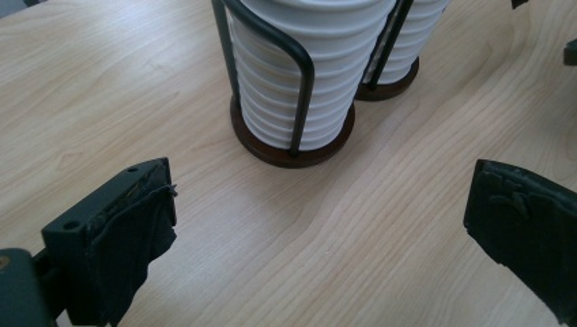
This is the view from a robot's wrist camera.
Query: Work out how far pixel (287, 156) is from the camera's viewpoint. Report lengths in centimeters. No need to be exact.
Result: 23
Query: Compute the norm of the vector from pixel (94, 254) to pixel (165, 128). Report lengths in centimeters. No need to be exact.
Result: 21
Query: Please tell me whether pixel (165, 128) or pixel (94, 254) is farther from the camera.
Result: pixel (165, 128)
